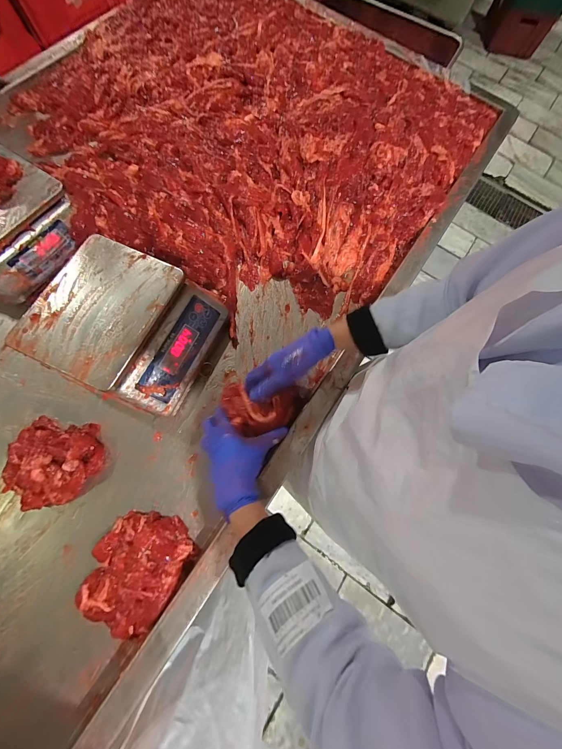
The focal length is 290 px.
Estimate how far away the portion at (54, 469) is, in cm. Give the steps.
Opposite edges: (4, 465), (105, 464)
Actual size ≈ 16.1 cm
Size in the image = √((105 - 4)² + (465 - 464)²) = 101 px
Depth = focal length × actual size / size in the image = 290 × 16.1 / 101 = 46.2 cm
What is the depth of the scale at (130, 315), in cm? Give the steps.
Opposite edges: (37, 296), (196, 378)
Actual size ≈ 31.2 cm
Size in the image = √((196 - 37)² + (378 - 296)²) = 179 px
Depth = focal length × actual size / size in the image = 290 × 31.2 / 179 = 50.5 cm
